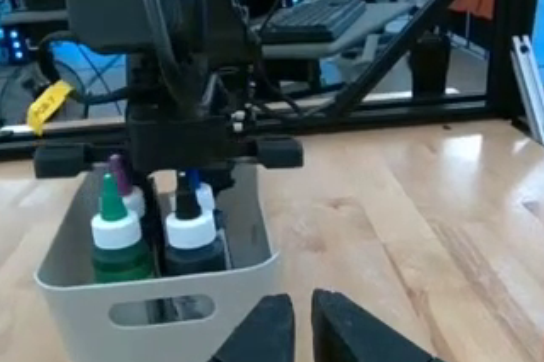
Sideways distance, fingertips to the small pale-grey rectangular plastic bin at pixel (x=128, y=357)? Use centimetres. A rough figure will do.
left by 8 centimetres
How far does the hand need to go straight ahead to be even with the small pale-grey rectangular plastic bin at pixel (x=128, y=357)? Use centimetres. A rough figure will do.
16 centimetres
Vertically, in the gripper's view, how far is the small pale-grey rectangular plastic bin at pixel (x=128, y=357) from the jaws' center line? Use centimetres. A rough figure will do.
down by 13 centimetres
